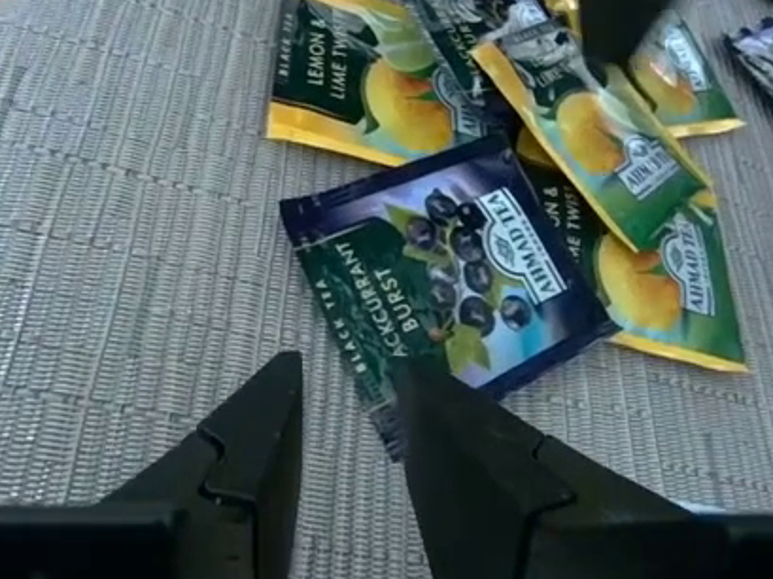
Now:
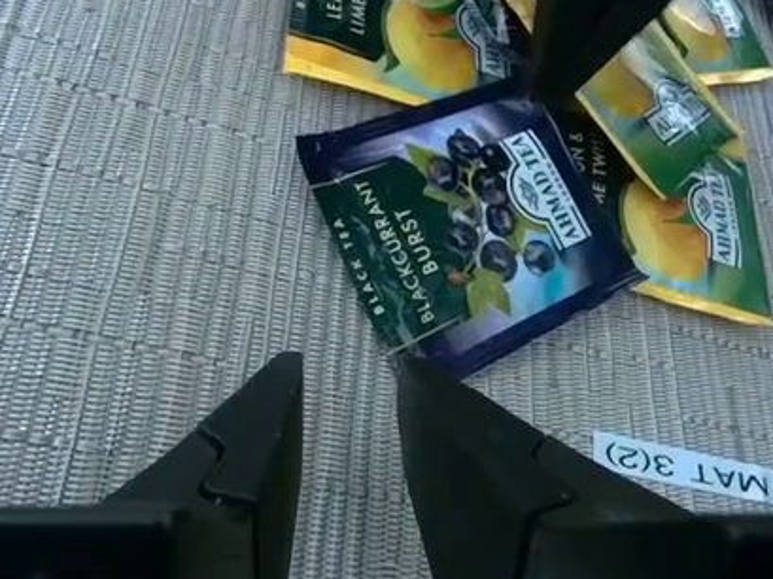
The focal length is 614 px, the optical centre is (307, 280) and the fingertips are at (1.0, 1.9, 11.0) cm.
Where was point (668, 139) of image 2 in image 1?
[639, 192]
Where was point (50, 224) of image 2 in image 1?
[42, 291]
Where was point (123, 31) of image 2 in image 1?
[114, 101]
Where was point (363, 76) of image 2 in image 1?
[344, 139]
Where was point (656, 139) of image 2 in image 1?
[628, 193]
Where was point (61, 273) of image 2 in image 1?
[53, 339]
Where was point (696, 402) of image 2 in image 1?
[674, 449]
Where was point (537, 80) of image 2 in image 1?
[511, 139]
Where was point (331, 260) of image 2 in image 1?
[314, 319]
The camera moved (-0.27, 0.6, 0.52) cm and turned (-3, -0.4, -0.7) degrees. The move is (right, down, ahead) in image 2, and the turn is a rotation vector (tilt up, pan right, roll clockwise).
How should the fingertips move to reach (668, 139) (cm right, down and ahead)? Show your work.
In image 1: (639, 192)
Lens distortion: small
Without the rotation = (639, 192) rotated by (3, 0.4, 0.7) degrees = (649, 163)
Shift in y = 163 - 139 = 24 px
Pixels from centre = 163 - 280 = -117 px
Depth = (focal length * move down - pixels from centre * move ahead) / shift = (614 * 0.6 - (-117) * 0.52) / 24 = (368.4 - (-60.84)) / 24 = 429.24 / 24 = 17.9 cm
Right of the camera = (x - centre x) * depth / focal length = (668 - 307) * 17.9 / 614 = 10.5 cm
Down from the camera = (y - centre y) * depth / focal length = (139 - 280) * 17.9 / 614 = -4.1 cm
From the fingertips = (right, down, depth) - fingertips = (10.5, -4.1, 17.9) - (1.0, 1.9, 11.0) = (9.5, -6.0, 6.9) cm
Is that point where the fingertips would close? no
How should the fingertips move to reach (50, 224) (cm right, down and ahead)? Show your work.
In image 1: (42, 291)
Lens distortion: small
Without the rotation = (42, 291) rotated by (3, 0.4, 0.7) degrees = (47, 256)
Shift in y = 256 - 224 = 32 px
Pixels from centre = 256 - 280 = -24 px
Depth = (focal length * move down - pixels from centre * move ahead) / shift = (614 * 0.6 - (-24) * 0.52) / 32 = (368.4 - (-12.48)) / 32 = 380.88 / 32 = 11.9 cm
Right of the camera = (x - centre x) * depth / focal length = (50 - 307) * 11.9 / 614 = -5.0 cm
Down from the camera = (y - centre y) * depth / focal length = (224 - 280) * 11.9 / 614 = -1.1 cm
From the fingertips = (right, down, depth) - fingertips = (-5.0, -1.1, 11.9) - (1.0, 1.9, 11.0) = (-6.0, -3.0, 0.9) cm
Is that point where the fingertips would close? no
